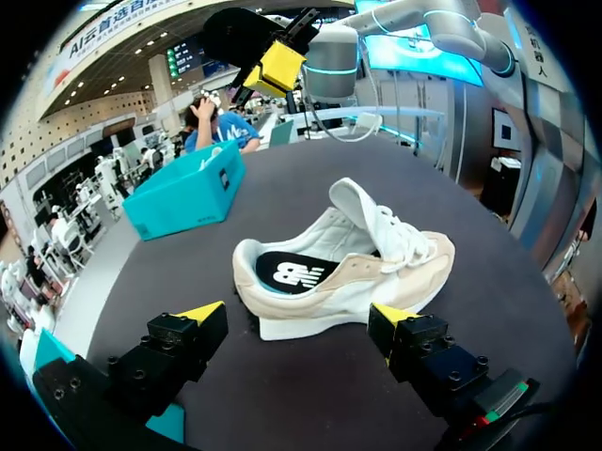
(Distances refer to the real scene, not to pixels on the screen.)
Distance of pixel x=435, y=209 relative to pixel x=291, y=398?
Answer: 43.1 centimetres.
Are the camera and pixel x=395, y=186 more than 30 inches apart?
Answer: No.
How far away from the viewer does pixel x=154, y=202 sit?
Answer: 40.5 centimetres.
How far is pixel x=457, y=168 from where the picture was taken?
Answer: 144.1 centimetres.
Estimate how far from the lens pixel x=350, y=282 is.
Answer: 16.6 centimetres.
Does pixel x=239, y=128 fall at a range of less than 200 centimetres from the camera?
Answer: Yes.
